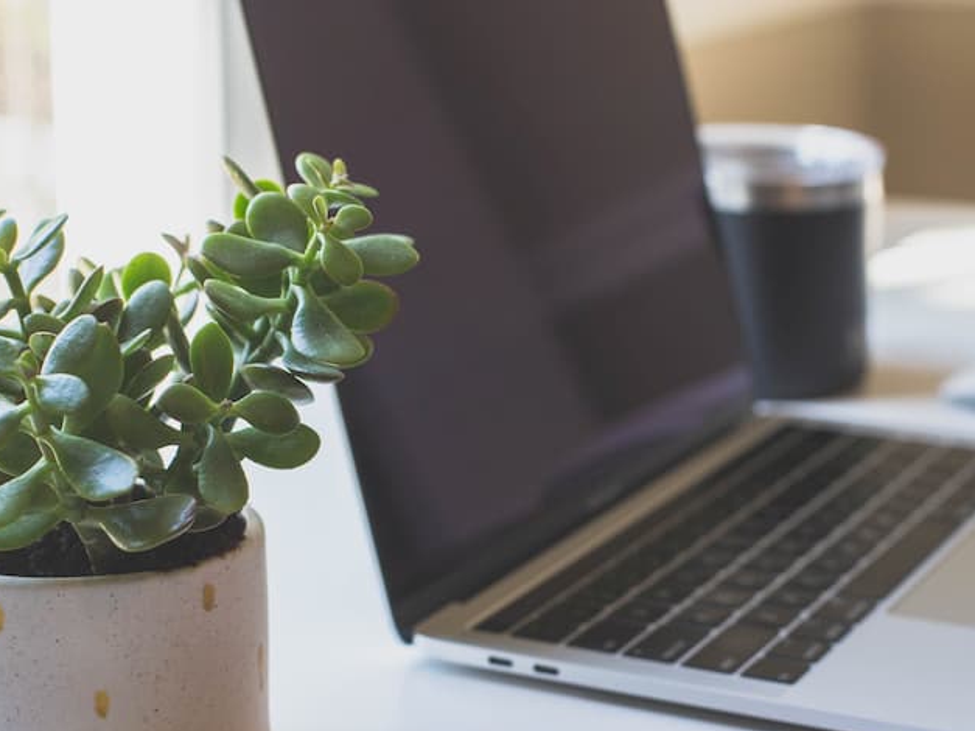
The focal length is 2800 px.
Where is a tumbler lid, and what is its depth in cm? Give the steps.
Pixel: (787, 165)
Opposite edges: (703, 164), (884, 167)
Size in pixels = √((884 − 703)² + (167 − 164)²) = 181 px
Actual size ≈ 7.7 cm
Distance = focal length × actual size / size in pixels = 2800 × 7.7 / 181 = 119.1 cm
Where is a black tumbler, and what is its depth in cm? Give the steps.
Pixel: (796, 248)
Opposite edges: (784, 126), (812, 394)
Size in pixels = √((812 − 784)² + (394 − 126)²) = 269 px
Actual size ≈ 11.0 cm
Distance = focal length × actual size / size in pixels = 2800 × 11.0 / 269 = 114.5 cm
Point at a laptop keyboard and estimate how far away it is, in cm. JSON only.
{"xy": [765, 552], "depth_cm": 94.6}
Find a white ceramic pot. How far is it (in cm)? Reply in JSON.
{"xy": [92, 691], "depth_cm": 76.2}
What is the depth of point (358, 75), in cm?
90.9
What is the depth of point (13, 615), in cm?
75.5
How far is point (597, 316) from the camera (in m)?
1.02
